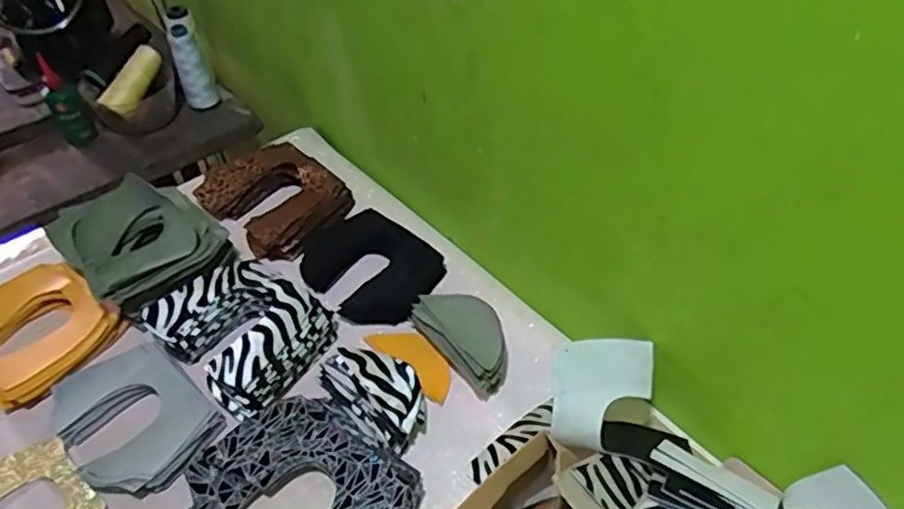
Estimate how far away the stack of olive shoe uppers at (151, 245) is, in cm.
72.9
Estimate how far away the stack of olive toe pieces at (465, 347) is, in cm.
67.1
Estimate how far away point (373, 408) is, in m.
0.61
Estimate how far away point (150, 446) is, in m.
0.61
